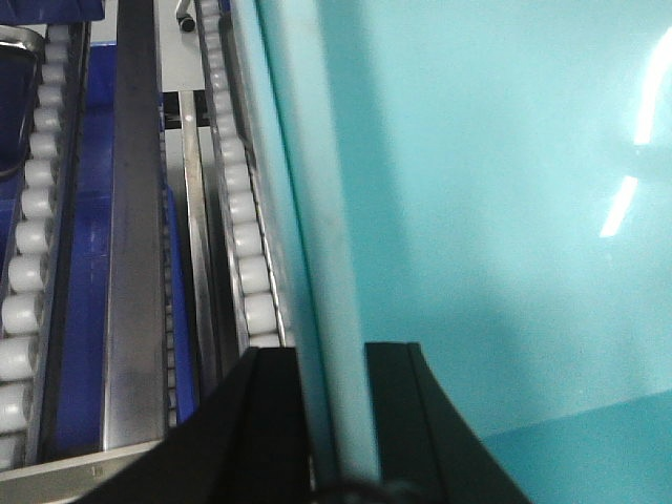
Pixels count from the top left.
The vector from the spot at pixel 165,290 to the roller lane at 247,231 has a length of 8.8 centimetres.
Measured in 3D, the distance from the spot at pixel 435,103 to the spot at pixel 508,82 is 3.1 centimetres.
The actual distance between the spot at pixel 44,149 and the spot at pixel 351,465 is close to 48.6 centimetres.
From where the picture was taken, the roller lane at 247,231 is about 43.2 centimetres away.
